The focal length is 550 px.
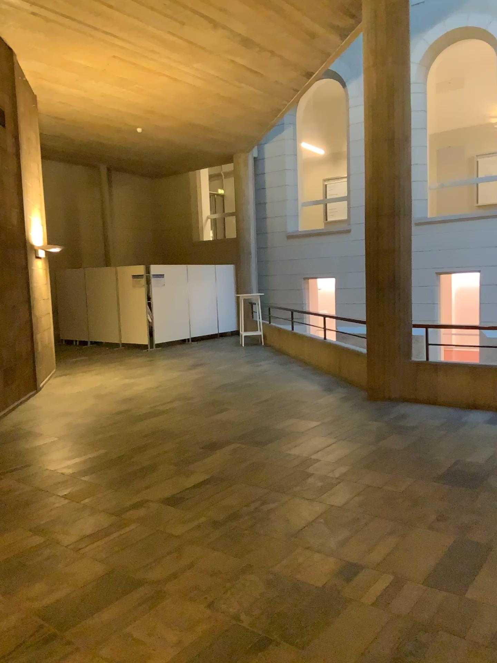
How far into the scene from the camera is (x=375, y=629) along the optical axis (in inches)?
94.1

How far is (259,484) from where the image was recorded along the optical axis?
4.08 meters

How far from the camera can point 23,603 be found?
265 cm

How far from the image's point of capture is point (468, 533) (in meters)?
3.21

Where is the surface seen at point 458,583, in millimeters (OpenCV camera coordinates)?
(1039, 1274, 2713)

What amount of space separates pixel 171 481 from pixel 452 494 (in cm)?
203

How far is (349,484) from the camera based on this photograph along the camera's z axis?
4.02 m

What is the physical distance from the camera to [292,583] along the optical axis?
2760 millimetres

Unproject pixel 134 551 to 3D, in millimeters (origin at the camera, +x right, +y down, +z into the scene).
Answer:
(-640, 1290, 3121)

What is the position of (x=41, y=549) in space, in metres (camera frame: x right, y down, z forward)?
(-1.19, 1.30, 3.19)

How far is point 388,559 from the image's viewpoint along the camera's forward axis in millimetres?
2951

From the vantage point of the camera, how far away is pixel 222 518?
3.53 metres

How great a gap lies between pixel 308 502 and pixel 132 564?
4.21 ft

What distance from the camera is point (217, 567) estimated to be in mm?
2926
